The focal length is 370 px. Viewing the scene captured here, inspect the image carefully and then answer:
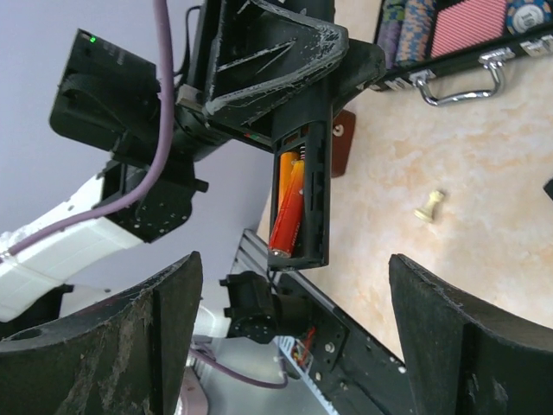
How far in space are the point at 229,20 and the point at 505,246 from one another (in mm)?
323

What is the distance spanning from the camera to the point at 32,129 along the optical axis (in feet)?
2.093

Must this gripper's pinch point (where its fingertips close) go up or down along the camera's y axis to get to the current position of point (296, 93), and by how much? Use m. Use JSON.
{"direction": "up", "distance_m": 0.075}

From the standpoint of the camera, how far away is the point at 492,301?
1.151 feet

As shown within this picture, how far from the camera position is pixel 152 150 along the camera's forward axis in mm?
279

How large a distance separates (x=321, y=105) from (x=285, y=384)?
21.26 inches

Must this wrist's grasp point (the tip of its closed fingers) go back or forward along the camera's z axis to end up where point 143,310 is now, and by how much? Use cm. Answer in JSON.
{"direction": "back", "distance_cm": 5.3}

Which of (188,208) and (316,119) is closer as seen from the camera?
(316,119)

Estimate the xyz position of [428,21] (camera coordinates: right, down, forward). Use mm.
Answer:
(192, -236, 457)

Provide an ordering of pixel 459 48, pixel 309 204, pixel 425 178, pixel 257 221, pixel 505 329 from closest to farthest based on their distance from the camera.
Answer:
pixel 505 329
pixel 309 204
pixel 459 48
pixel 425 178
pixel 257 221

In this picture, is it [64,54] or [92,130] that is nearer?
[92,130]

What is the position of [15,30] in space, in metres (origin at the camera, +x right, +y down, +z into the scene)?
(-0.395, -0.268, 0.595)

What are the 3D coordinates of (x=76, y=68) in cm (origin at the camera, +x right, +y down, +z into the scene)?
(-12.2, -8.5, 23.7)

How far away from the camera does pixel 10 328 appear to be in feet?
1.271

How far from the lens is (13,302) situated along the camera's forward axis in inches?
14.69

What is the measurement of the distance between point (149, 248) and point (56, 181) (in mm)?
207

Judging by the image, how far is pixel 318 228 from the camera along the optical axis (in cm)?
14.9

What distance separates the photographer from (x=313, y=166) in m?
0.157

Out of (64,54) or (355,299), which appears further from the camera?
(64,54)

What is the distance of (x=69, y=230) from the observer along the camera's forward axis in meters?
0.333

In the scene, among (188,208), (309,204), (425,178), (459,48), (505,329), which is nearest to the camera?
(505,329)

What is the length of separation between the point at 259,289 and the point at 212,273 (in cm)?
36.1

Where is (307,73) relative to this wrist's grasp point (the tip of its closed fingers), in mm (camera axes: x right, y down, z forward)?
(6, -79, 11)

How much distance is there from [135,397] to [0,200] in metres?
0.698

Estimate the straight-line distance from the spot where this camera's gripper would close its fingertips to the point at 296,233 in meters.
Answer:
0.012

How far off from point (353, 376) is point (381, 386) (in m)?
0.047

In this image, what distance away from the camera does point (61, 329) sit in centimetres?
8.0
